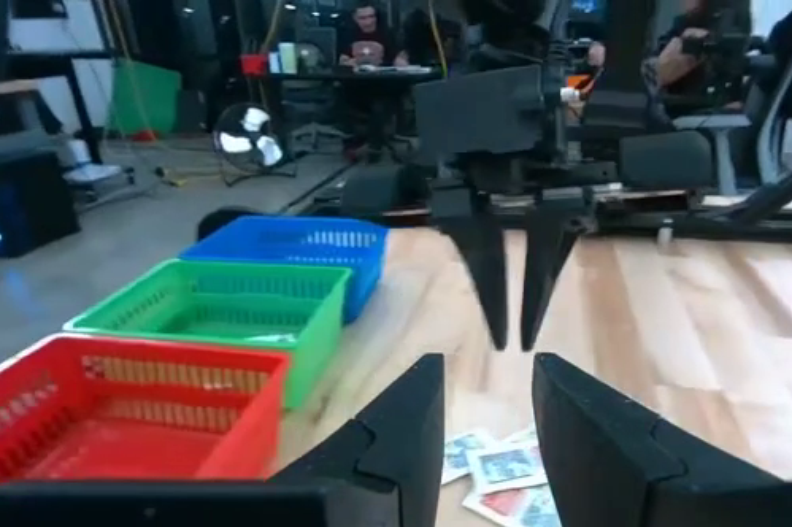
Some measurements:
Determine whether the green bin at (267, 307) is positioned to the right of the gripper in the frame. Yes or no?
No.

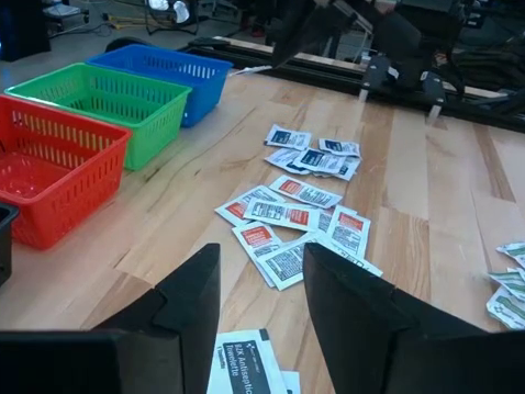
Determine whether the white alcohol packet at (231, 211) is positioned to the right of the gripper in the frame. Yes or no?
No.

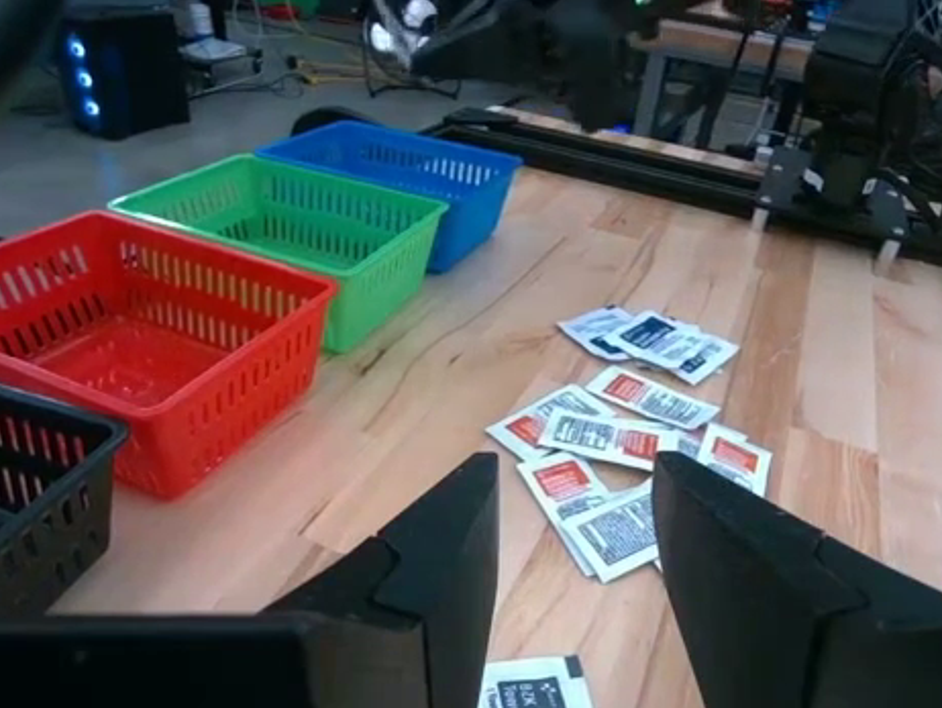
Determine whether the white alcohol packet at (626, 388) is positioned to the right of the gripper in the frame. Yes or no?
Yes.

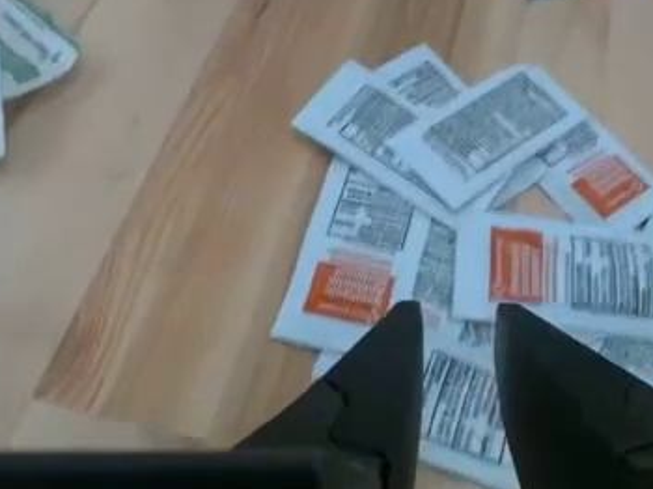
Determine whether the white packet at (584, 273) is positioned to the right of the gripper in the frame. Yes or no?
Yes.

